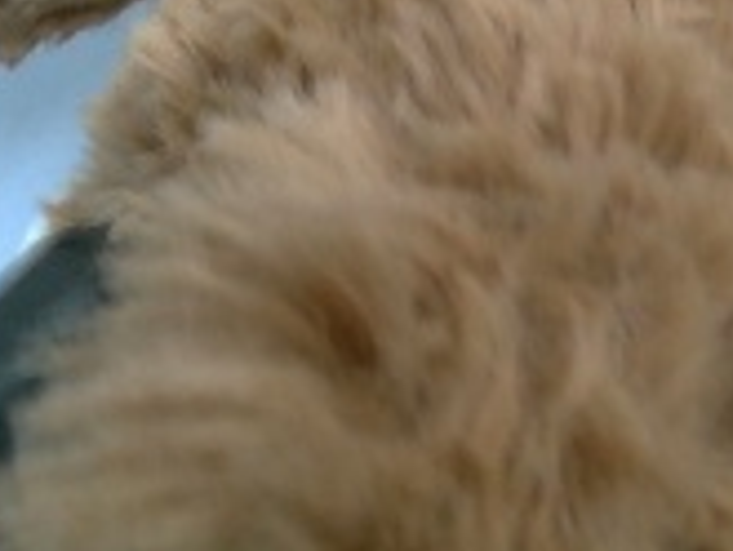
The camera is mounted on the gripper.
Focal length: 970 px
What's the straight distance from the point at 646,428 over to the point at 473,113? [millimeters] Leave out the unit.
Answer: 26
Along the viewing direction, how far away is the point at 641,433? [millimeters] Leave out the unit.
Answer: 62
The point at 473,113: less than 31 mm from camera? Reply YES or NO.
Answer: NO
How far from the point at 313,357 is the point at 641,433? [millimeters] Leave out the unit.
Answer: 22
